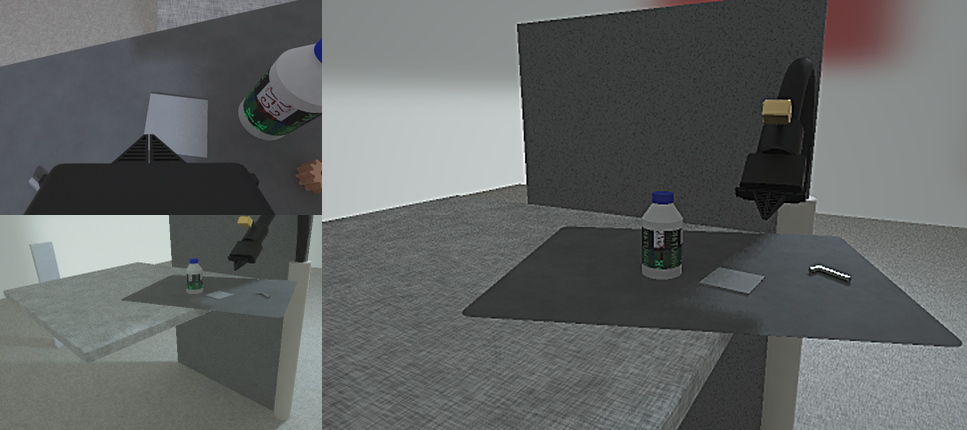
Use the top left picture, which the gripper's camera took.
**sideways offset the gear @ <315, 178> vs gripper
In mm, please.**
Right: 151 millimetres

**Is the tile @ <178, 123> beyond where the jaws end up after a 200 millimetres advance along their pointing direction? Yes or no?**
No

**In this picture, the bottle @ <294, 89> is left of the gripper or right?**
Right

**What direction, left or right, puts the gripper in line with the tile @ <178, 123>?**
Right

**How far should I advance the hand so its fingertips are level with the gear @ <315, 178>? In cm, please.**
2.2 centimetres

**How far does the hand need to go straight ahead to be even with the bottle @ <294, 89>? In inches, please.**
1.1 inches

